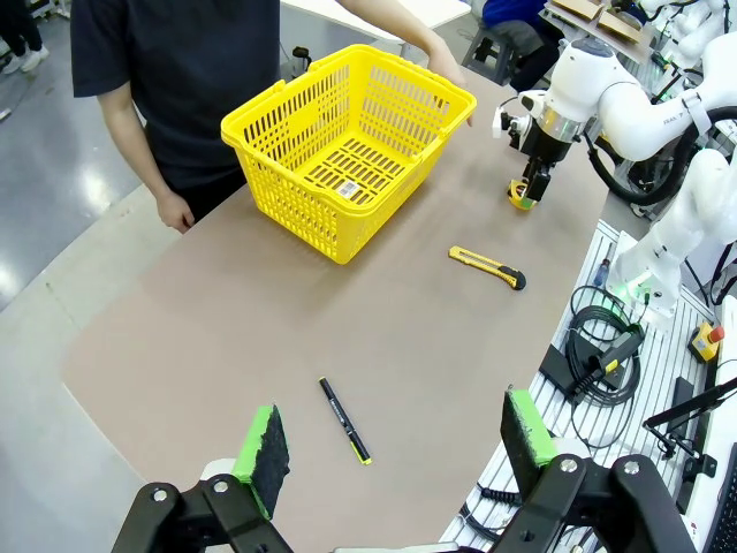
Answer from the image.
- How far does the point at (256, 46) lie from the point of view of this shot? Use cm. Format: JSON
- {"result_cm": 66.7}
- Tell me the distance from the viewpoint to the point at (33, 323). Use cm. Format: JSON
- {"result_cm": 137.2}
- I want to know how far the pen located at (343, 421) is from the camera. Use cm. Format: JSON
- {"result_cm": 53.9}
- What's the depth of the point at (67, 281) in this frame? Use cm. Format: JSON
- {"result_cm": 149.0}
